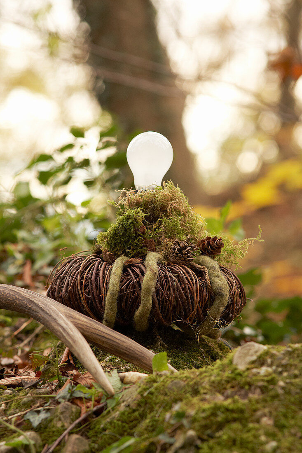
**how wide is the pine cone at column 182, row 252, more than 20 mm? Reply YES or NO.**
YES

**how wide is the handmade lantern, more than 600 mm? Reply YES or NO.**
NO

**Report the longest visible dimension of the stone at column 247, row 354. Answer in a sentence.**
At its longest, the stone at column 247, row 354 measures roughly 37 mm.

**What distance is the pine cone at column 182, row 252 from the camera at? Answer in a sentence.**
The scene depth at the pine cone at column 182, row 252 is 612 mm.

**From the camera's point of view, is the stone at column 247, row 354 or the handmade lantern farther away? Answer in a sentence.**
Depth comparison of the handmade lantern and the stone at column 247, row 354: the farther is the handmade lantern.

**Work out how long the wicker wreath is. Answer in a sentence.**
A ruler laid along the wicker wreath would read about 249 mm.

